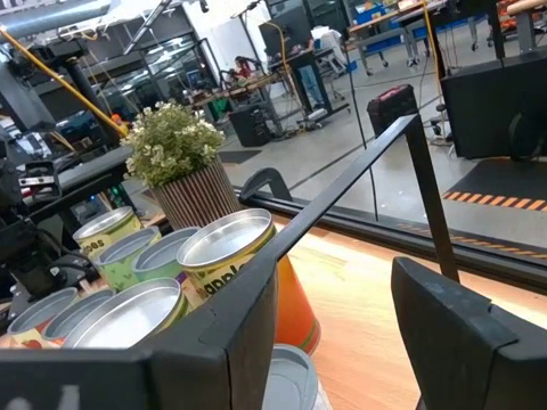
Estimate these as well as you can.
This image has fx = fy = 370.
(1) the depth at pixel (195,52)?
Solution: 5.27m.
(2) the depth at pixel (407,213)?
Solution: 2.26m.
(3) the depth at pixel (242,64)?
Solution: 5.17m.
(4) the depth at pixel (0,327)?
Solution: 0.64m.
